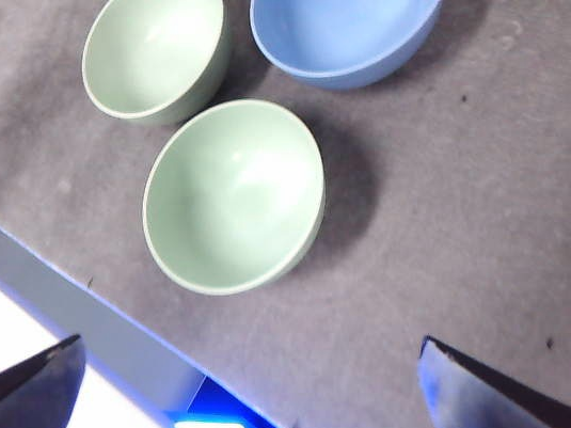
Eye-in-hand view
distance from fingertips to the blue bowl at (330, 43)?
approx 31.8 cm
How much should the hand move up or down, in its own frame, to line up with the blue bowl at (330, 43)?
up 9.0 cm
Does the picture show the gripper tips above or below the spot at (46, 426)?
above
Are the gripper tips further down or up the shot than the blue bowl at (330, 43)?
down
